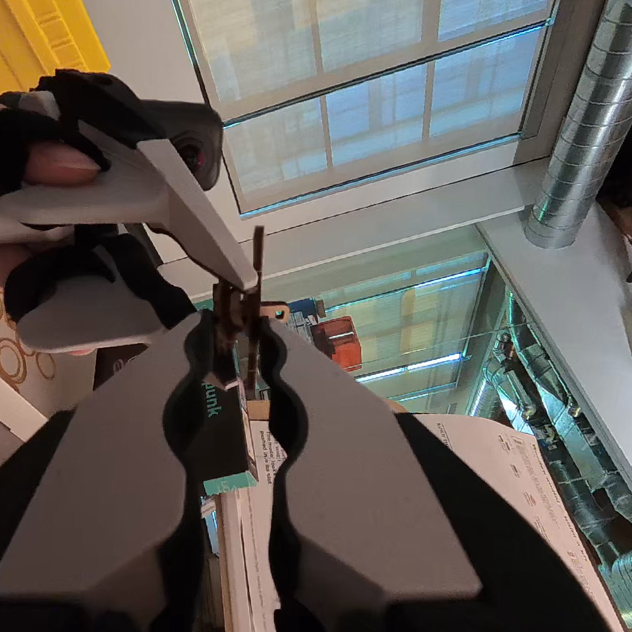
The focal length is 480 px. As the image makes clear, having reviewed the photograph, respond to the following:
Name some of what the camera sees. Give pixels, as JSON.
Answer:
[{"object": "thin wooden strip", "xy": [257, 252]}]

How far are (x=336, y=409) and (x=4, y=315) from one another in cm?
38.5

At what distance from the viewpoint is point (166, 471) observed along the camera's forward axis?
7.7 cm

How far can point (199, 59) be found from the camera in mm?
2796

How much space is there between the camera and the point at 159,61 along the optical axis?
2677 mm

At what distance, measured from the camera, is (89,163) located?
15.3 cm

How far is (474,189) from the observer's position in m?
3.841

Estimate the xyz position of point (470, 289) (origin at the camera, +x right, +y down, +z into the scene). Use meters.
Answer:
(1.442, -0.219, 5.040)

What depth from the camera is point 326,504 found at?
7.4 centimetres

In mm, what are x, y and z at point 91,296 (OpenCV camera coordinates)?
(-86, -7, 175)

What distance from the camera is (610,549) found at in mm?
3949

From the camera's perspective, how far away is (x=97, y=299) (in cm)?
17.4
